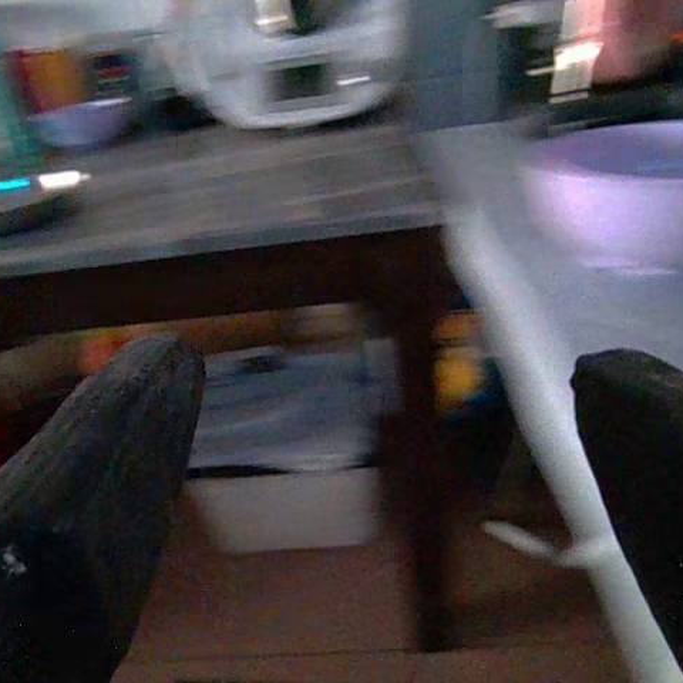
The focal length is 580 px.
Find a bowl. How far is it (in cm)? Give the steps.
Pixel: (87, 124)
Endpoints: (37, 134), (132, 116)
Size in pixels = √((132 − 37)² + (134 − 116)²) = 97 px
Actual size ≈ 13.4 cm
Distance from the camera = focal length × actual size ÷ size in pixels = 580 × 13.4 ÷ 97 = 80.1 cm
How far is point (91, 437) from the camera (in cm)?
6.7
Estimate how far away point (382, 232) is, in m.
0.392
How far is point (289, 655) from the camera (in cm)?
84.0
